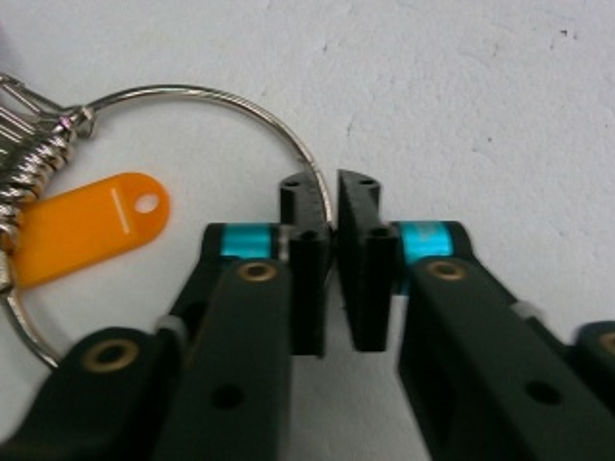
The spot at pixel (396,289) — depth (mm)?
Close to 85 millimeters.
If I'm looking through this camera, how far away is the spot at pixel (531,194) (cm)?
I'd say 12.0 centimeters.
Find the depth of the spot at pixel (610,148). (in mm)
I'd estimate 128 millimeters.
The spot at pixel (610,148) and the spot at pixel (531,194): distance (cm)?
Approximately 3.2 centimeters.
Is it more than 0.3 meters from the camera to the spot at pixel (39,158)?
no
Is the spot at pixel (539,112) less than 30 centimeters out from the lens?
yes
